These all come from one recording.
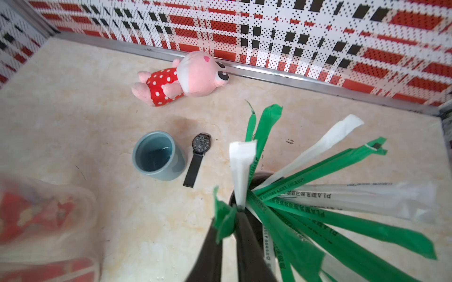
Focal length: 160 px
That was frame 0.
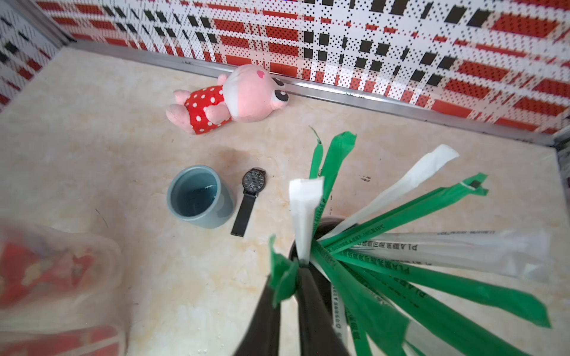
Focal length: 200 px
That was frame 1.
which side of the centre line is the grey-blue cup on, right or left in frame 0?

Left.

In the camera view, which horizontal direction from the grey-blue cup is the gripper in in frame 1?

Right.

